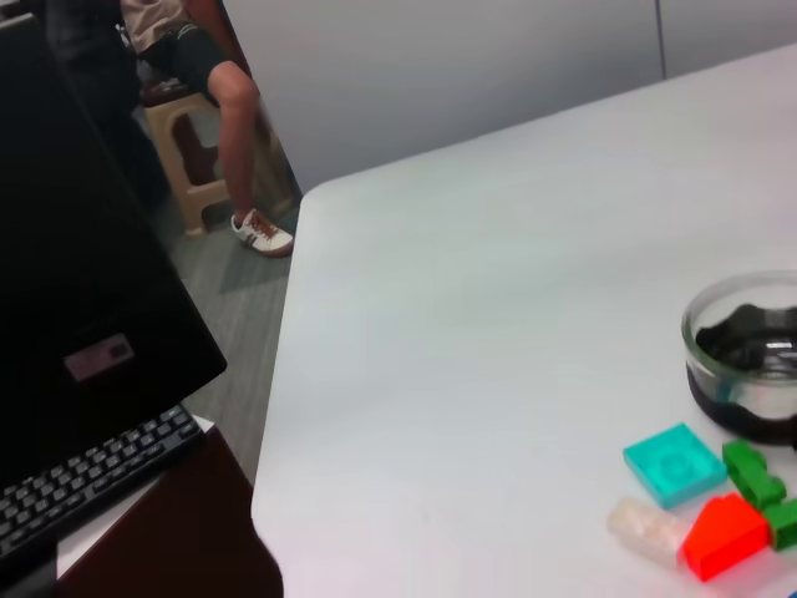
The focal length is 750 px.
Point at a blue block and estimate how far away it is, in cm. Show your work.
Location: (674, 464)
Opposite edges: (642, 482), (707, 449)
Size in pixels = √((707 - 642)² + (482 - 449)²) = 73 px
Physical size ≈ 3.2 cm
Depth = focal length · physical size / size in pixels = 750 · 3.2 / 73 = 32.9 cm
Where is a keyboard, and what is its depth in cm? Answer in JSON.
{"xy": [45, 507], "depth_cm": 72.2}
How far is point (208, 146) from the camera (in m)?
2.47
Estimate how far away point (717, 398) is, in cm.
32.9
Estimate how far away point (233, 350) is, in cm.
179.3
